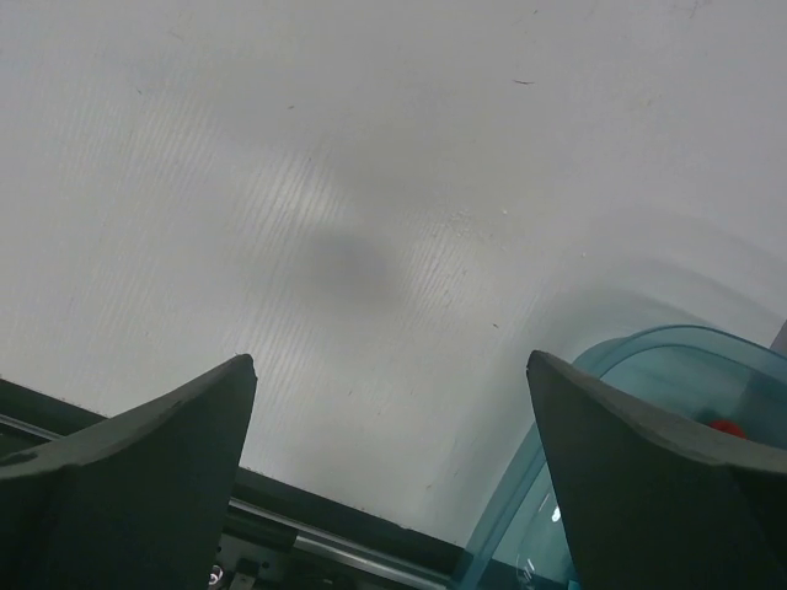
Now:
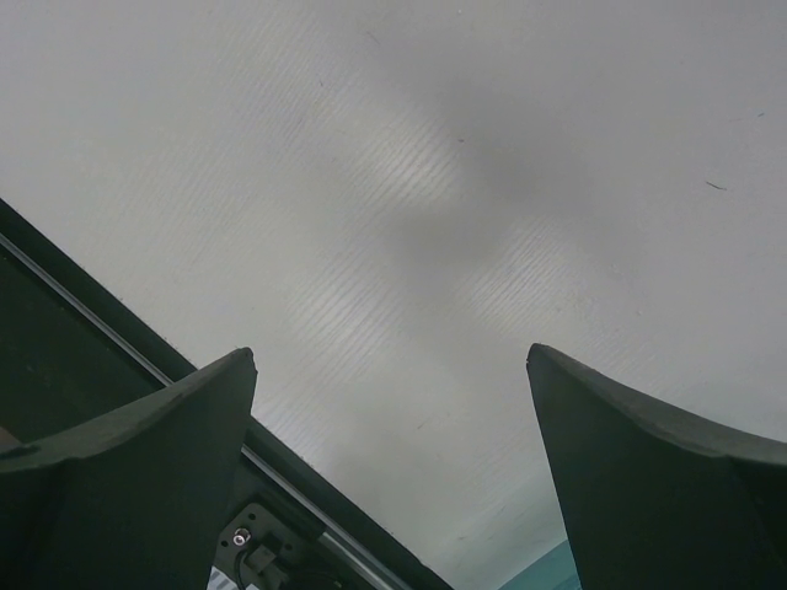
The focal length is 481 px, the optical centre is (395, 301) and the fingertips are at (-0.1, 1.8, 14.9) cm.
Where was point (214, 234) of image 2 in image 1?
[80, 272]
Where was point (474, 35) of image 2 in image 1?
out of view
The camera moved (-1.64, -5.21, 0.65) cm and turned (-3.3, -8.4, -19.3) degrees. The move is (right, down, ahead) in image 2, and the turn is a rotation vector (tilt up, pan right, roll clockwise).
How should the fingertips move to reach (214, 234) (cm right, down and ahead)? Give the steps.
Match in image 1: (80, 272)
Lens distortion: small
Corrected for the turn = (80, 272) rotated by (3.3, 8.4, 19.3) degrees = (198, 163)
Disparity in y = 163 − 234 = -71 px
Pixels from centre = 163 − 301 = -138 px
Depth = (focal length × move down − pixels from centre × move ahead) / disparity = (481 × (-5.21) − (-138) × 0.65) / (-71) = (-2506.01 − (-89.7)) / (-71) = -2416.31 / (-71) = 34.0 cm
Right of the camera = (x − centre x) × depth / focal length = (214 − 395) × 34.0 / 481 = -12.8 cm
Down from the camera = (y − centre y) × depth / focal length = (234 − 301) × 34.0 / 481 = -4.7 cm
From the fingertips = (right, down, depth) − fingertips = (-12.8, -4.7, 34.0) − (-0.1, 1.8, 14.9) = (-12.7, -6.5, 19.1) cm
Is that point where the fingertips would close? no
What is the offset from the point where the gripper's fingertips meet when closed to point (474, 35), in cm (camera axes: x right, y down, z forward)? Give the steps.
Match in image 1: out of view, so can't triangulate
Estimated depth ≈ 29.3 cm
Right of the camera ≈ 4.9 cm
Down from the camera ≈ -16.4 cm
From the fingertips = (right, down, depth) − fingertips = (4.9, -16.4, 29.3) − (-0.1, 1.8, 14.9) = (5.0, -18.2, 14.4) cm
Is that point where the fingertips would close? no
